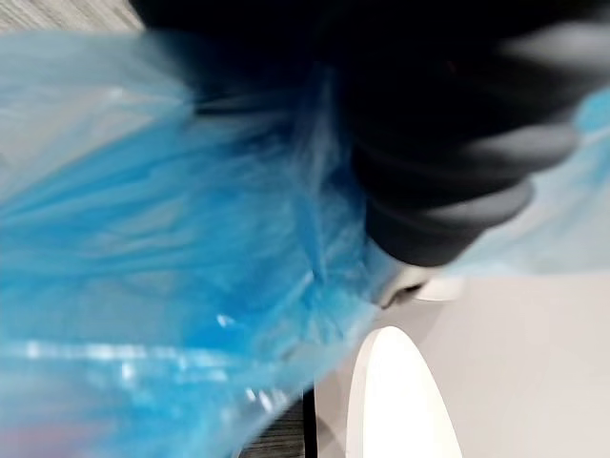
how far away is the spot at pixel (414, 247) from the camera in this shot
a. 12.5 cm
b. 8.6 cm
b.

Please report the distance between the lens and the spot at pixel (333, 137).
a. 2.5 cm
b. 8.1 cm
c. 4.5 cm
b.

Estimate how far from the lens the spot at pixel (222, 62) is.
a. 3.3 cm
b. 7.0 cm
b.

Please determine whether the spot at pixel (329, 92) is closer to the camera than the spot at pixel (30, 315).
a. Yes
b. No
a.

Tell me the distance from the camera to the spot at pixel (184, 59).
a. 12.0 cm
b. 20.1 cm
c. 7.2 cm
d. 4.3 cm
c.

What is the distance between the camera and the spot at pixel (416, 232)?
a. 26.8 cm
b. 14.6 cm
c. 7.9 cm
c.

